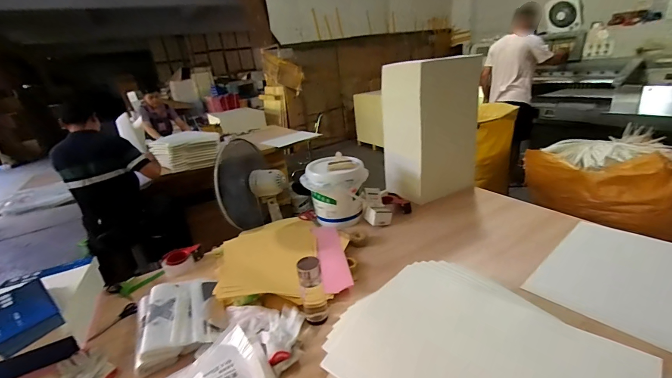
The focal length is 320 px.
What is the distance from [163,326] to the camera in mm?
823

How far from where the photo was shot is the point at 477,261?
41.88 inches

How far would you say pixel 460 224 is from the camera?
128.9 cm

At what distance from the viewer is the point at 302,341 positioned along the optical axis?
0.828m

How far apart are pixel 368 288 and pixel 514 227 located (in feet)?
2.142

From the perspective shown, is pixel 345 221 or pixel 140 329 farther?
pixel 345 221

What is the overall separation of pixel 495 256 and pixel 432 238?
0.225 metres

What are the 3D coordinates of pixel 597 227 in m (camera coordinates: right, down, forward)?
(0.938, 0.140, 1.135)

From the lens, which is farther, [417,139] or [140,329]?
[417,139]

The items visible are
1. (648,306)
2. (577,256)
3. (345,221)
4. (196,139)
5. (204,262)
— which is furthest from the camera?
(196,139)

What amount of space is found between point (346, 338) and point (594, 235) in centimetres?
95.9

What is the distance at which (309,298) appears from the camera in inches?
33.90

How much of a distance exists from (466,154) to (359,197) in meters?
0.561

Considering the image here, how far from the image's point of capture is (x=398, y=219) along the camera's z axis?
135.8 centimetres

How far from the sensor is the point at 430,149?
4.548 ft

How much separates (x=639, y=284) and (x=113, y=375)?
4.618 feet

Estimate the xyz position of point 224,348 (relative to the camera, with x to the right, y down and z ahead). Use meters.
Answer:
(-0.260, 0.373, 0.738)

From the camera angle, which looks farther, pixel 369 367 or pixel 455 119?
pixel 455 119

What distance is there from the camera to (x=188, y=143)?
2.275 m

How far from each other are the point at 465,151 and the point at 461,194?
0.681 feet

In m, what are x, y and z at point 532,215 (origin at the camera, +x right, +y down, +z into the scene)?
(0.800, 0.106, 1.287)

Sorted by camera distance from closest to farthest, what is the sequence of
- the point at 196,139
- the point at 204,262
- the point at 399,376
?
1. the point at 399,376
2. the point at 204,262
3. the point at 196,139

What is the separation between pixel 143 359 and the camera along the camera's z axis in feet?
2.486
